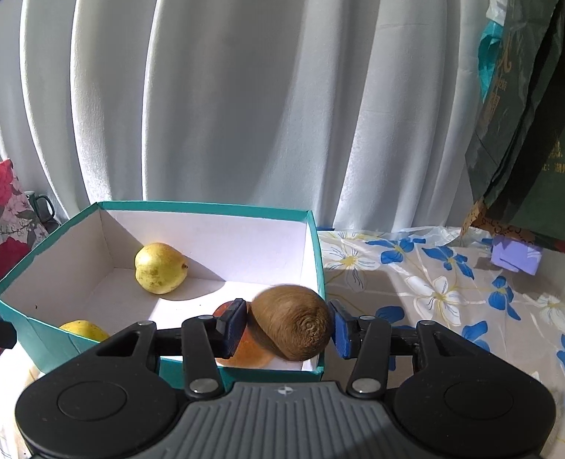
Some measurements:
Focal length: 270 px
Question: Estimate depth: the brown kiwi at <291, 322>. Report lengths in cm. No need to be exact. Leave out the unit.
Answer: 11

Question: Of point <336, 254> and point <134, 291>, which has the smaller depth?
Answer: point <134, 291>

Question: Could you work out the distance between the brown kiwi at <291, 322> and point <493, 350> in cm? No need to be exact. Leave out the unit.
Answer: 30

Question: Looking at this photo, what's the depth of point <493, 350> in cm? No need to be exact. Leave out the unit.
Answer: 24

Question: What's the camera depth reading for point <271, 142> in cm? No need to be exact. Leave out the unit.
Answer: 43

Question: Point <345, 88> is how far from the camera in cm? No need to be exact. Leave out the unit.
Answer: 39

Question: From the camera, how far is point <465, 278> in cm? No need to be exact. Leave out the unit.
Answer: 38

Question: Estimate the distance from the camera to point <169, 377>. Report lengths in cm. No need to be exact. Leave out the unit.
Answer: 12

